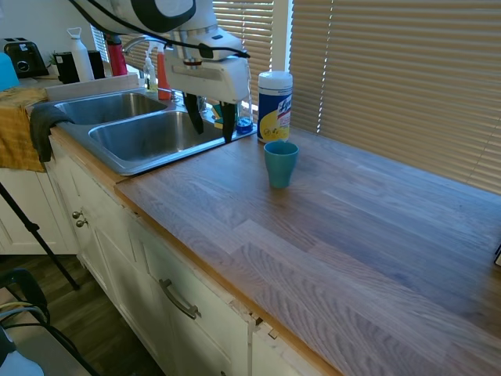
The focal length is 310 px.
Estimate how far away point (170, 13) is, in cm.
43.8
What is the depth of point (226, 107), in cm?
58.7
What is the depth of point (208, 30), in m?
0.52
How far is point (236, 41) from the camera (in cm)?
52.5
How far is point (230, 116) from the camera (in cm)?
60.9
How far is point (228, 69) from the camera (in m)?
0.52
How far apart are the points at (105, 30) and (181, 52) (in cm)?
12.3
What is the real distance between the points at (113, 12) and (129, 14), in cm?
3.6
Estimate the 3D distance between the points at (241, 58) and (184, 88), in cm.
15.0
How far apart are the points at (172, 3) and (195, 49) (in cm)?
9.2
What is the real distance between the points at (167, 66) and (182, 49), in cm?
10.6
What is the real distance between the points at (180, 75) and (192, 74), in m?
0.04
